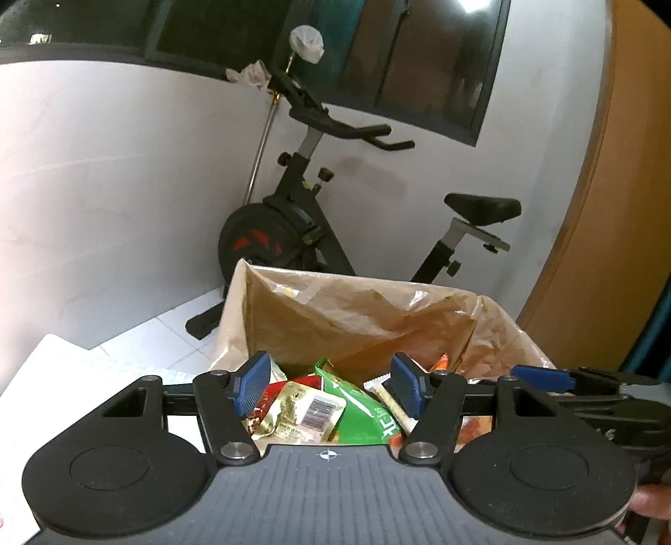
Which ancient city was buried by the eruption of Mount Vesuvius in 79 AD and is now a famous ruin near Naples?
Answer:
The city was Pompeii.
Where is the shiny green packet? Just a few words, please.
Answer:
Inside the brown paper-like container
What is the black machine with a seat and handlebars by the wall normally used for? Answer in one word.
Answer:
Exercise
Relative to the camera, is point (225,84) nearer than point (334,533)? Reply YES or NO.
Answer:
NO
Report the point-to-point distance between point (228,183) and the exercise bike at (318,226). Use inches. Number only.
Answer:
19.3
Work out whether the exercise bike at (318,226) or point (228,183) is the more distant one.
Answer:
point (228,183)
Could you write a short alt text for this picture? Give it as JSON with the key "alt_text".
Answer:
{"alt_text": "Black gripper jaws with blue pads in front of an open brown container of colorful packets, in a white-walled room with dark windows."}
